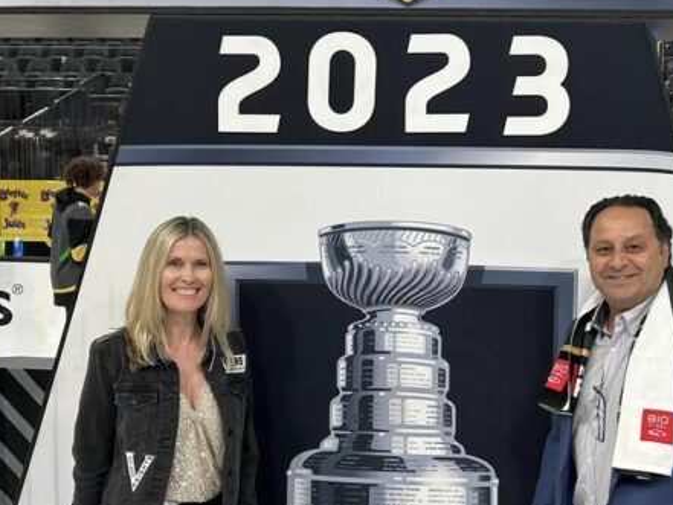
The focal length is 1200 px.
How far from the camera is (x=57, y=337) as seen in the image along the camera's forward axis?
29.2 feet

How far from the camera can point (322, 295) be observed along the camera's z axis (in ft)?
9.65

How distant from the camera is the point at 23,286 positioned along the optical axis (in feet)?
29.5

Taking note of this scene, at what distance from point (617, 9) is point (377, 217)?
73 cm

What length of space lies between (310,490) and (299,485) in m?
0.03

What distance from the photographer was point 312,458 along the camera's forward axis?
2927 millimetres

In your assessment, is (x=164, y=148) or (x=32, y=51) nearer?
(x=164, y=148)

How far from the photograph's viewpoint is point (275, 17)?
293 cm

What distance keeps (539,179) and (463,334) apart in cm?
42

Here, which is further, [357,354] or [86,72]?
[86,72]

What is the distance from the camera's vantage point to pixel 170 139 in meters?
3.00

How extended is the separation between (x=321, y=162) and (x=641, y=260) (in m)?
0.90

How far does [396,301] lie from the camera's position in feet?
9.44

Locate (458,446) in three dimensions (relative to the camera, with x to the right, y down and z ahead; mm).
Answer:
(296, 470, 2881)

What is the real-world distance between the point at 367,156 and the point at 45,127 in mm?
8391

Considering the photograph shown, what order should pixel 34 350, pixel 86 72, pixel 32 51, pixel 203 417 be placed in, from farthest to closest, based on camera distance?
1. pixel 32 51
2. pixel 86 72
3. pixel 34 350
4. pixel 203 417

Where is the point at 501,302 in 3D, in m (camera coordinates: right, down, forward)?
(0.40, 0.12, 2.87)

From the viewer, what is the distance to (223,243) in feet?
9.75

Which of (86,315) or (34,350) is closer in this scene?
(86,315)

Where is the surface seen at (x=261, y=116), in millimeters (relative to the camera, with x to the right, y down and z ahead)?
(-182, -331, 2957)

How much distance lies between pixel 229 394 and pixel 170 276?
286 millimetres

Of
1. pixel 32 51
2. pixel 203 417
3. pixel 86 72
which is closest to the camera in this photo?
pixel 203 417

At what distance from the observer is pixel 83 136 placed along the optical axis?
10846 millimetres
